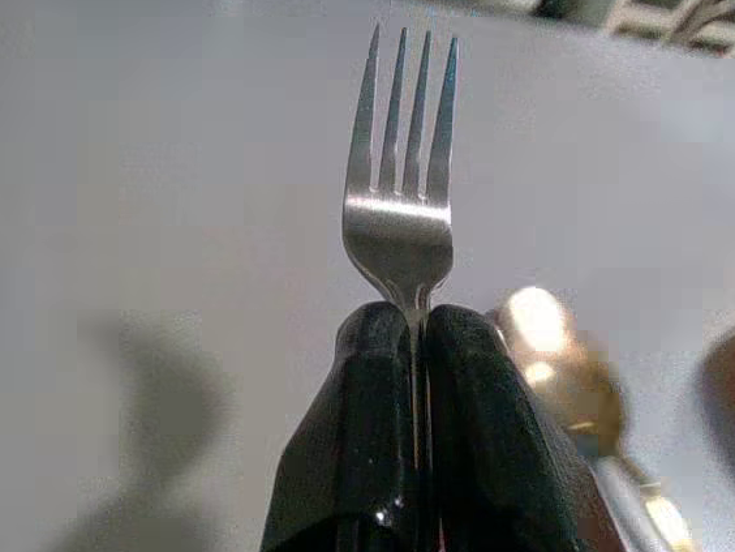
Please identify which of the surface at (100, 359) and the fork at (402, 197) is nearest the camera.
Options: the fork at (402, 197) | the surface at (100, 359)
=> the fork at (402, 197)
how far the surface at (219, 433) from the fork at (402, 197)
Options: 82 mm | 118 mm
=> 82 mm
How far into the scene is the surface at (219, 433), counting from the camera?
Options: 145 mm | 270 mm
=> 145 mm
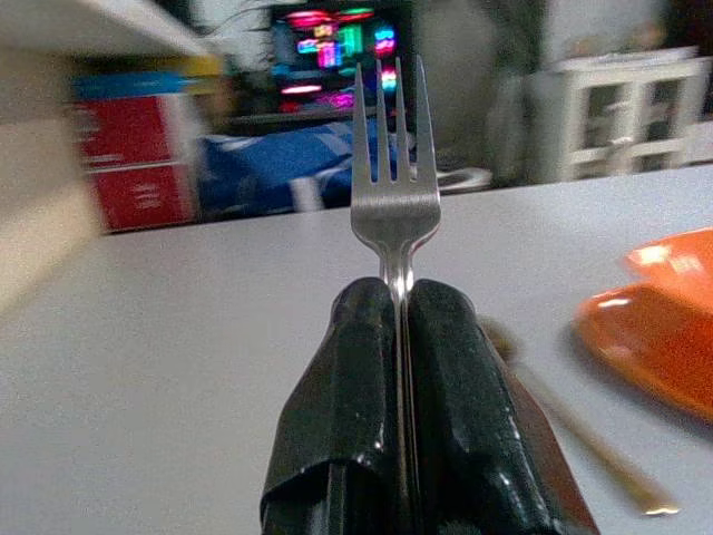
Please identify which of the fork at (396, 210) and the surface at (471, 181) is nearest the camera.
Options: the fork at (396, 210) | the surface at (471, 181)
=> the fork at (396, 210)
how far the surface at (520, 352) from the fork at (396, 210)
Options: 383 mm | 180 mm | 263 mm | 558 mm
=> 263 mm
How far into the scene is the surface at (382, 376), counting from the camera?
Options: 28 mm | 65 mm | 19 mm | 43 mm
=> 65 mm
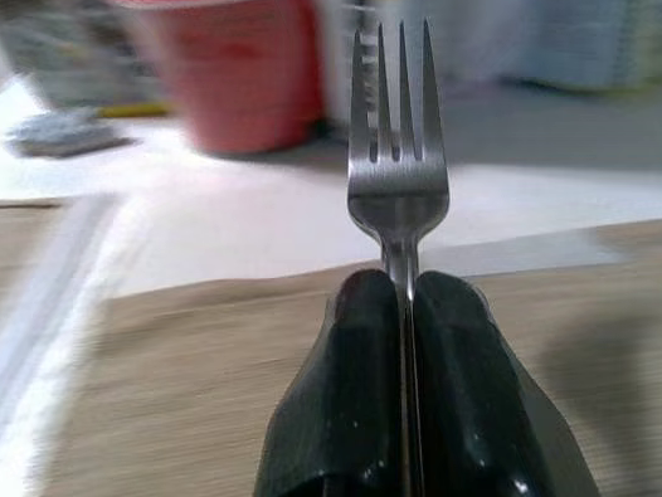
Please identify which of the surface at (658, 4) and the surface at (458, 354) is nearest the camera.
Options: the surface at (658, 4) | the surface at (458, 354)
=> the surface at (458, 354)
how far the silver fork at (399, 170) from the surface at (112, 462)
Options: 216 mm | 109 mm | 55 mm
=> 109 mm
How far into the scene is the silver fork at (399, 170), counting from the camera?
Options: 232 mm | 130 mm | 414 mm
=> 130 mm
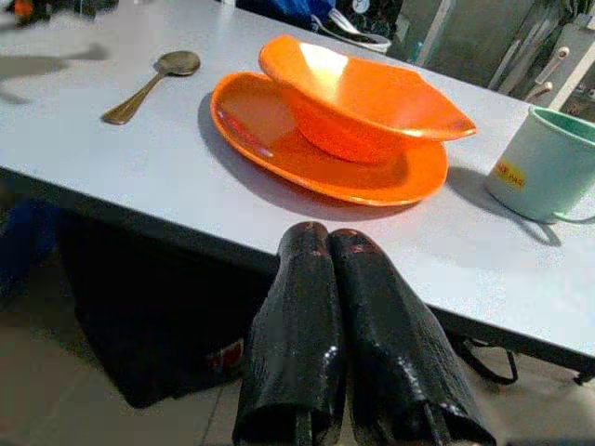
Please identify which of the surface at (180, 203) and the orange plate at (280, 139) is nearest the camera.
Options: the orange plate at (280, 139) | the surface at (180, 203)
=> the surface at (180, 203)
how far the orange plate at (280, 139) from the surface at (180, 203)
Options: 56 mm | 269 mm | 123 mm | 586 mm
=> 123 mm
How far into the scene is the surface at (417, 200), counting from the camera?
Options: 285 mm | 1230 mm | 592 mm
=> 285 mm
